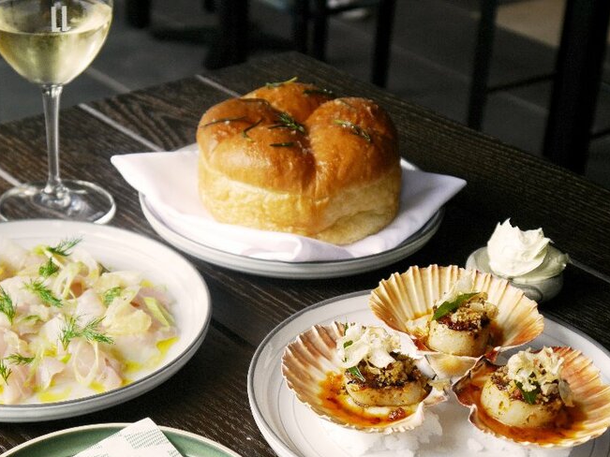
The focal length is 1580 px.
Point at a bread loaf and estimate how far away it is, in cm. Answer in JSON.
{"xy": [300, 162], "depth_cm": 111.3}
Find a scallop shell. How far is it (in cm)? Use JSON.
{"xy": [429, 291], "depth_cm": 102.6}
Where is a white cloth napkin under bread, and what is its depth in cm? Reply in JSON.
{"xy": [271, 245], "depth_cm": 111.9}
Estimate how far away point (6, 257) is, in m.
1.08
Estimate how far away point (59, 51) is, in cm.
115.7
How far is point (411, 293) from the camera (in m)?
1.02
